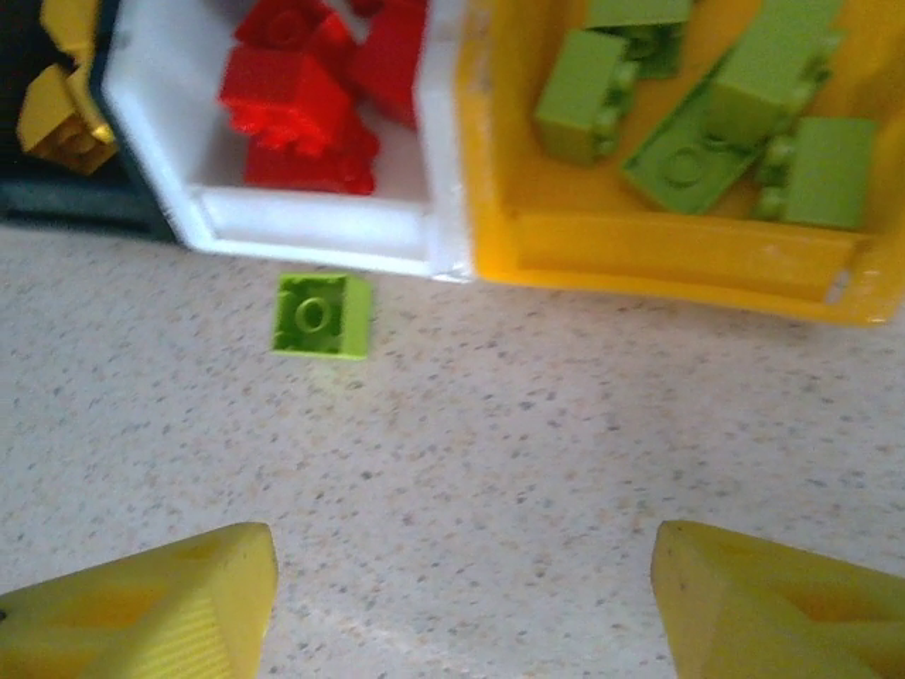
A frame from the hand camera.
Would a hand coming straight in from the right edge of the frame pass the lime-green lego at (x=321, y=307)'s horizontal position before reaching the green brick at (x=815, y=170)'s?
No.
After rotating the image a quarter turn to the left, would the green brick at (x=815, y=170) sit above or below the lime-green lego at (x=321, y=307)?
Above.
